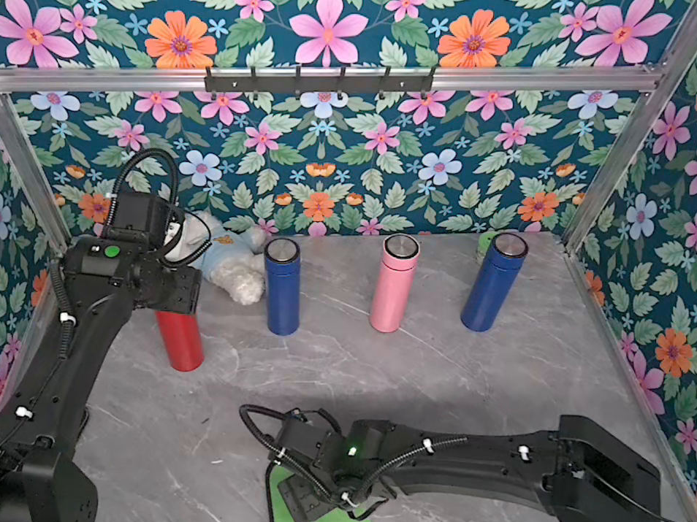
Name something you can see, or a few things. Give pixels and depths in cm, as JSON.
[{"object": "blue thermos", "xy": [495, 279], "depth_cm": 97.7}, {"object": "dark blue thermos", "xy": [283, 279], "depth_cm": 94.8}, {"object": "pink thermos", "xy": [394, 279], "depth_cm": 95.0}]
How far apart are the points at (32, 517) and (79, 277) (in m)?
0.225
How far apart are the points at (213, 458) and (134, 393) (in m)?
0.201
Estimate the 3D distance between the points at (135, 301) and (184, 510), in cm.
43.9
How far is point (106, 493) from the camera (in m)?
0.872
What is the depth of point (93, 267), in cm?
55.5
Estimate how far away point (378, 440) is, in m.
0.603
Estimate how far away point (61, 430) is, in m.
0.460
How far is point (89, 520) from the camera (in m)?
0.500
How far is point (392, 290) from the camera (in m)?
0.983
